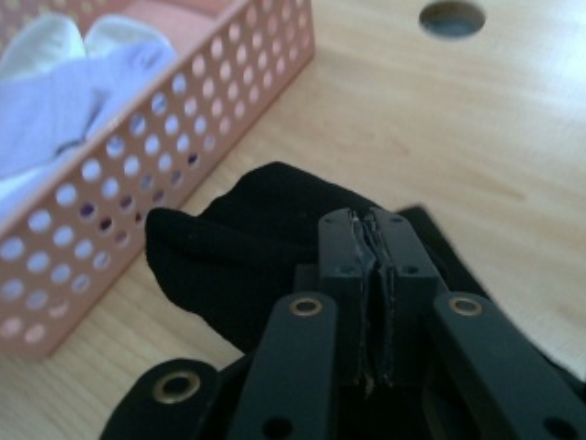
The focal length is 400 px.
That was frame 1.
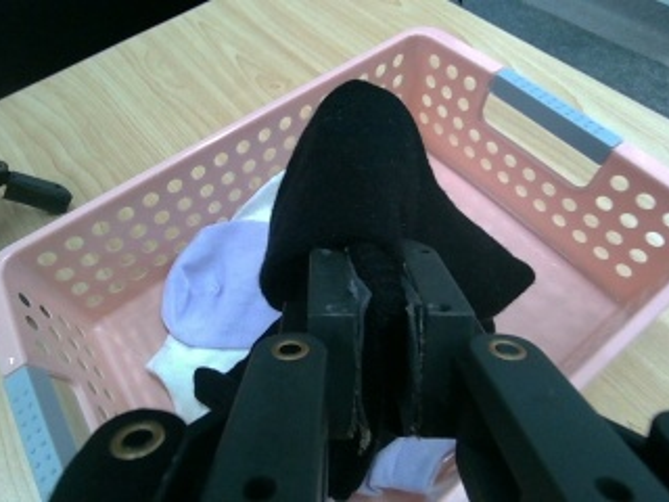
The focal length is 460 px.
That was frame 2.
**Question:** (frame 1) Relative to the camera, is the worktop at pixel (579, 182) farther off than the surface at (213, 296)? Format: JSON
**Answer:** {"answer": true}

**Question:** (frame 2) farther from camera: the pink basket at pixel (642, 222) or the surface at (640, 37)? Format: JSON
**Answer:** {"answer": "surface at (640, 37)"}

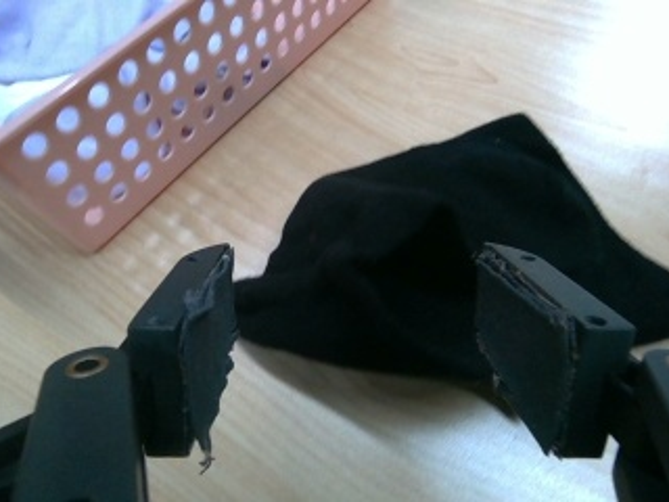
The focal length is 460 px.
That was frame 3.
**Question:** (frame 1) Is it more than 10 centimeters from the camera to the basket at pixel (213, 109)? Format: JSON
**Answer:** {"answer": true}

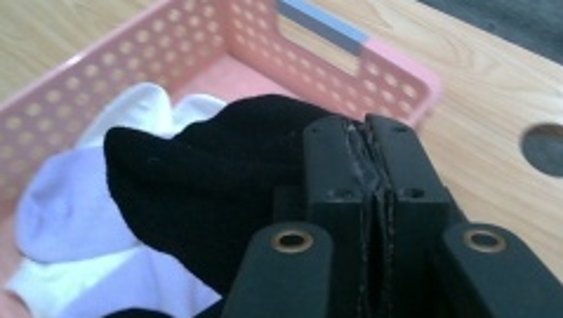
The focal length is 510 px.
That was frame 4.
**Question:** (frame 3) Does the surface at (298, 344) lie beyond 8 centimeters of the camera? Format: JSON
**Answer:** {"answer": true}

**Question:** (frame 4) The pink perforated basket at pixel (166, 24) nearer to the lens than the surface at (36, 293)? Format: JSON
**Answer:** {"answer": false}

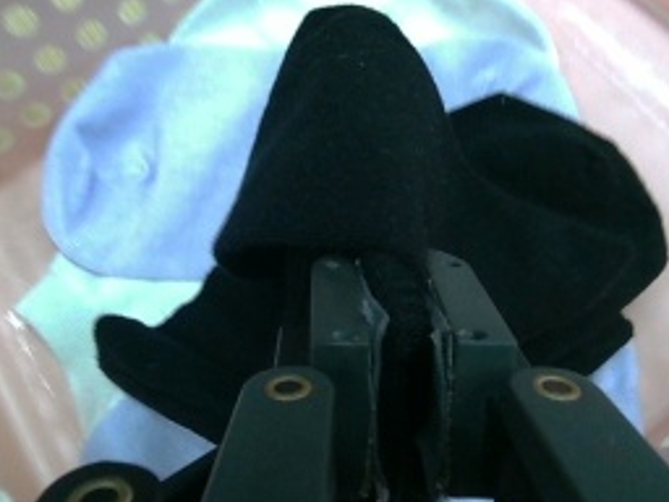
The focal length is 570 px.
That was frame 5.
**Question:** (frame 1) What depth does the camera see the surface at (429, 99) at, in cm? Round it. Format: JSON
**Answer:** {"answer_cm": 26}

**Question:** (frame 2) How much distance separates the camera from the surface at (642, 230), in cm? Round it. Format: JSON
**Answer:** {"answer_cm": 24}

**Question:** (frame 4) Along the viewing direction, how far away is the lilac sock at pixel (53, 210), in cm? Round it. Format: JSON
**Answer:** {"answer_cm": 37}

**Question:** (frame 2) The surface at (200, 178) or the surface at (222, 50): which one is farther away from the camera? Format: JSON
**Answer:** {"answer": "surface at (222, 50)"}

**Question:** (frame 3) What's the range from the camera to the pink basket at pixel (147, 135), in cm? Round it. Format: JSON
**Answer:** {"answer_cm": 20}

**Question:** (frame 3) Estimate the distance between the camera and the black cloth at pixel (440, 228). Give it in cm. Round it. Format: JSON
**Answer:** {"answer_cm": 18}

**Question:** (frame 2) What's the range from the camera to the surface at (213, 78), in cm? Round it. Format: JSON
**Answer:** {"answer_cm": 41}

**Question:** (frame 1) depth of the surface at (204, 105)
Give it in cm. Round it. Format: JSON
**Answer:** {"answer_cm": 23}

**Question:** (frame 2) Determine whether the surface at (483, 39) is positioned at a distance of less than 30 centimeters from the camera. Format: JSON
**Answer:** {"answer": false}

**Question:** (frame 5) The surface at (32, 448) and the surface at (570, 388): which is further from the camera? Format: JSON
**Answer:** {"answer": "surface at (32, 448)"}

